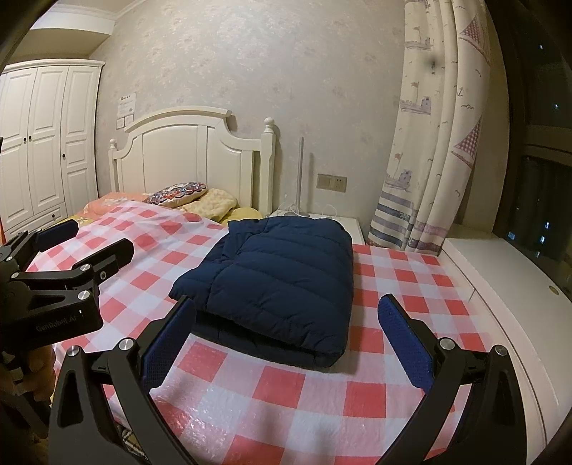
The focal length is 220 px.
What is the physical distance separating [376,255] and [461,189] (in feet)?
1.080

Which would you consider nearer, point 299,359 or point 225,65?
point 299,359

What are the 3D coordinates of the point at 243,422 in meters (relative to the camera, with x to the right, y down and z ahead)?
(-0.051, 0.215, 0.183)

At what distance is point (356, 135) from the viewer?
112.1cm

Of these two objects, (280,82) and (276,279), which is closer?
(276,279)

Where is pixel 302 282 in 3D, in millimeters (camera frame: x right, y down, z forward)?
(21, 62, 291)

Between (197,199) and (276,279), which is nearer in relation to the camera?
(276,279)

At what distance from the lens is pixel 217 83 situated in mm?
1126

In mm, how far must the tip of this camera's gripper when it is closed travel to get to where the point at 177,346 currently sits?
71

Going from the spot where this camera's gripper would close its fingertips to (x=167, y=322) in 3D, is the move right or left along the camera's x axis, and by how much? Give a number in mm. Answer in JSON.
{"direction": "left", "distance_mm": 53}

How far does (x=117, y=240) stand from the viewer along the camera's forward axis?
1.514ft

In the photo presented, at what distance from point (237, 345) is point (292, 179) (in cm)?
113.7

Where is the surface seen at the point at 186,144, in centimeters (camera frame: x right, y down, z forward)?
(-68.3, -61.6, 128.2)

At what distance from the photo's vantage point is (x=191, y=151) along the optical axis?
4.258 ft

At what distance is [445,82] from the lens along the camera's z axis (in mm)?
408

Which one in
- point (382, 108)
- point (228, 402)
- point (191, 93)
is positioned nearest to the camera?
point (228, 402)

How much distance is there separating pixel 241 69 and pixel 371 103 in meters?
0.814

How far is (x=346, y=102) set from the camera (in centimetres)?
105.5

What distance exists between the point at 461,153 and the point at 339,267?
19.13 inches

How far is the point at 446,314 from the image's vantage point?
0.348 metres

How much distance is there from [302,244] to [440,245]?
493 millimetres

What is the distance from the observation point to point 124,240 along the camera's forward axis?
0.123m

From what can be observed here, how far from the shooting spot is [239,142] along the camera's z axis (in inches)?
47.94

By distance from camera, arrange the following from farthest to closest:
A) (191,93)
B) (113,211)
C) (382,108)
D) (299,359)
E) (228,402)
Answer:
(191,93) > (382,108) > (113,211) > (299,359) > (228,402)

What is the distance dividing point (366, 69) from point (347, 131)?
1.386ft

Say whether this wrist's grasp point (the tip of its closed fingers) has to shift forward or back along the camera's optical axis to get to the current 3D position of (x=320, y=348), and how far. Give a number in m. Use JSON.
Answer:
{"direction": "forward", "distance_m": 0.109}

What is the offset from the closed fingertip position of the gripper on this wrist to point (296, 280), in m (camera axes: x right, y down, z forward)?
(0.011, 0.023, 0.161)
